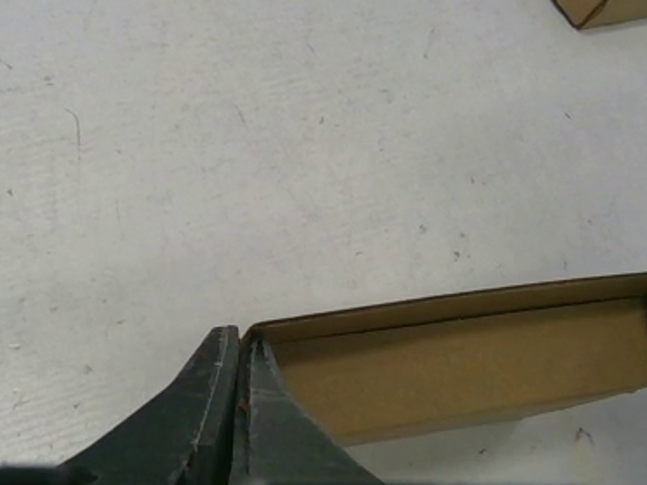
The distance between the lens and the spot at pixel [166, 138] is 275mm.
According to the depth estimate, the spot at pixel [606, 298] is 188mm from the camera.
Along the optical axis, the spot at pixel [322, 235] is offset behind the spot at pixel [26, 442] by 66mm.
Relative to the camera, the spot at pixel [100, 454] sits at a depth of 79mm.
